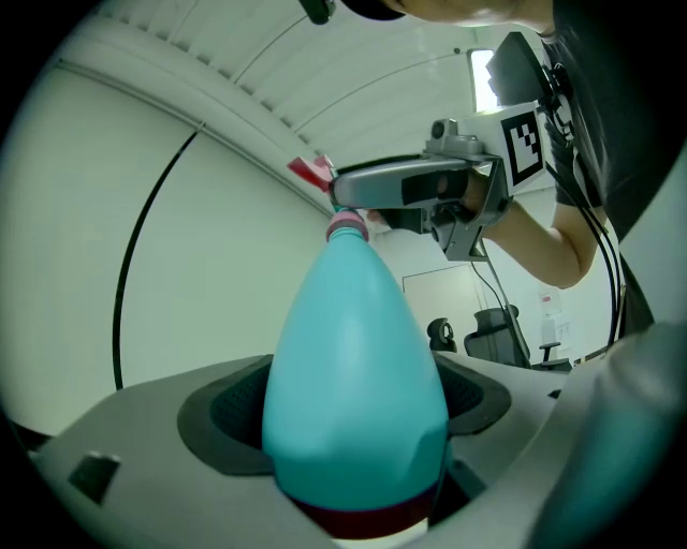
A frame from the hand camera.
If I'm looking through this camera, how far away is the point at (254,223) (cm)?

114.2

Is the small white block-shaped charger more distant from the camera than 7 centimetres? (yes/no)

Can't see any small white block-shaped charger

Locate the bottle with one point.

(354,387)

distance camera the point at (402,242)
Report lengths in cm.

266.4

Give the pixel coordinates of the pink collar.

(346,224)

